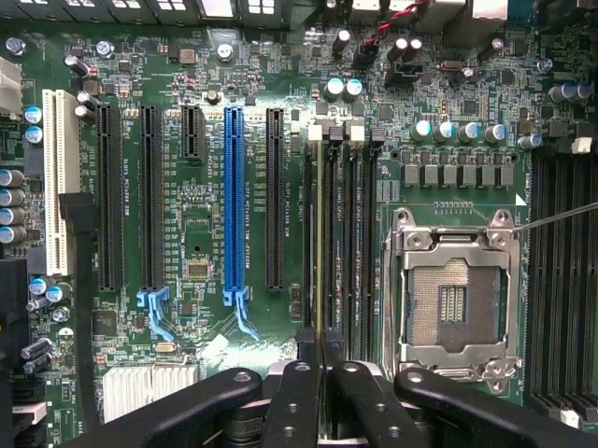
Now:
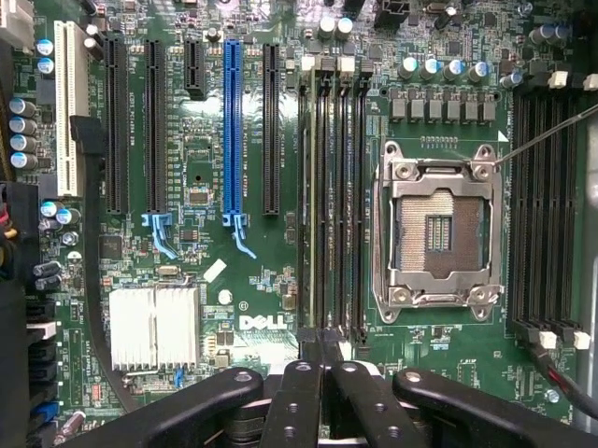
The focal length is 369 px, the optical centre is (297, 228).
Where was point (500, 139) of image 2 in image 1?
[518, 203]
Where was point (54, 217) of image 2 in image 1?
[44, 295]
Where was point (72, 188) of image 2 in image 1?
[62, 266]
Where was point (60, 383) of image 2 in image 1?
out of view
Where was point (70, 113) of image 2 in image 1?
[59, 186]
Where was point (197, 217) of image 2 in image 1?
[197, 291]
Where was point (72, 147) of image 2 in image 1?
[62, 224]
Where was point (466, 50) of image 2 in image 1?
[482, 110]
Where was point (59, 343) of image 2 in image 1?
[49, 425]
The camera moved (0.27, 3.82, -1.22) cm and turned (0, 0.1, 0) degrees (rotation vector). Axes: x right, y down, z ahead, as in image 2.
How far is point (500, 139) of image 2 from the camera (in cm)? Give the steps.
Same point in image 1: (518, 203)
Lens distortion: small
With the camera's turn undone = (518, 203) rotated by (0, -0.1, 0) degrees = (517, 203)
Parallax in y = 203 - 139 = 64 px
Pixels from centre = 203 - 228 = -25 px
Depth = (focal length * move down - pixels from centre * move ahead) / parallax = (369 * 3.82 - (-25) * (-1.22)) / 64 = (1409.58 - 30.5) / 64 = 1379.08 / 64 = 21.5 cm
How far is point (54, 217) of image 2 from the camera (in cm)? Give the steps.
Same point in image 1: (44, 295)
Lens distortion: small
With the camera's turn undone = (44, 295) rotated by (0, -0.1, 0) degrees = (43, 295)
Parallax in y = 295 - 217 = 78 px
Pixels from centre = 295 - 228 = 67 px
Depth = (focal length * move down - pixels from centre * move ahead) / parallax = (369 * 3.82 - 67 * (-1.22)) / 78 = (1409.58 - (-81.74)) / 78 = 1491.32 / 78 = 19.1 cm
